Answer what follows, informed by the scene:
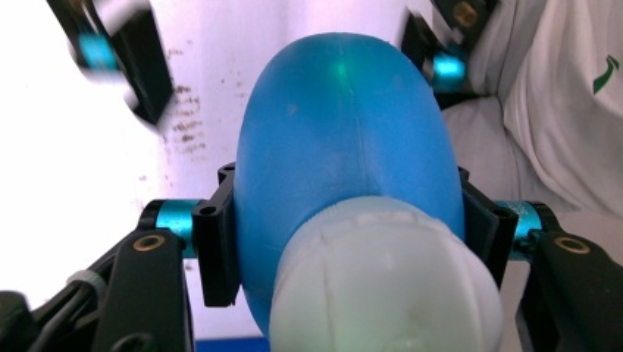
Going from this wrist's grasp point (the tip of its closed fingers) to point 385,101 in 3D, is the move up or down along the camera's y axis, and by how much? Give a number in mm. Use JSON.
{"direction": "up", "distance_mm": 26}

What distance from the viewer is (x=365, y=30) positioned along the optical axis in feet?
0.953

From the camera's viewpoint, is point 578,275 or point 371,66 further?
point 371,66

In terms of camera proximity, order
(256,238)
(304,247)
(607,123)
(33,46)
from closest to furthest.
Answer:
(304,247), (256,238), (33,46), (607,123)

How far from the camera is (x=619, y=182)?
356mm

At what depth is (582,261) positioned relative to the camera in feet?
0.219

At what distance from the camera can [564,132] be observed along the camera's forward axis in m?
0.375

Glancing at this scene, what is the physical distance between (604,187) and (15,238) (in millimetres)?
642

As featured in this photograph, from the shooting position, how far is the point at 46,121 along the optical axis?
29.6cm

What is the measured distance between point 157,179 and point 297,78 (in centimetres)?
26.9

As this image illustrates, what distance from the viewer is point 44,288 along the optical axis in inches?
12.86

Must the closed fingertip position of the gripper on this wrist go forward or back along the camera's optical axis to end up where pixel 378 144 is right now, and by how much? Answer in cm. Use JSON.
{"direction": "back", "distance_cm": 3.5}

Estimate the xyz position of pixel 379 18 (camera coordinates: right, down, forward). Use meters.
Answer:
(0.064, -0.144, 0.290)

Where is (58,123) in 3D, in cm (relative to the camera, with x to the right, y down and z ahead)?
(-23.7, -4.8, 29.7)

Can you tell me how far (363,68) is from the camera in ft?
0.281

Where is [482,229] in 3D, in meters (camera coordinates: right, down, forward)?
(0.046, 0.015, 0.084)

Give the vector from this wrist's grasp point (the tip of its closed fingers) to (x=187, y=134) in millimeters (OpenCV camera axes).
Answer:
(-128, -46, 190)

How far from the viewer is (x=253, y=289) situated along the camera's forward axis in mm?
85

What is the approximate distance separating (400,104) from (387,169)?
0.75 inches

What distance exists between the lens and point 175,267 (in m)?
0.065

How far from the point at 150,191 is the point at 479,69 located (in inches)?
17.24

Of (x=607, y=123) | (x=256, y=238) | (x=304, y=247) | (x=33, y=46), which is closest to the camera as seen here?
(x=304, y=247)

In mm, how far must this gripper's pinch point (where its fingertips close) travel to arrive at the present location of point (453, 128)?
406

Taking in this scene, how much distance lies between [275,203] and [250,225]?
10 millimetres

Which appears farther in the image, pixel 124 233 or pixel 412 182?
pixel 124 233

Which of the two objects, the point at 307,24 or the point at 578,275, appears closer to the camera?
the point at 578,275

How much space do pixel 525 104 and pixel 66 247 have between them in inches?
21.54
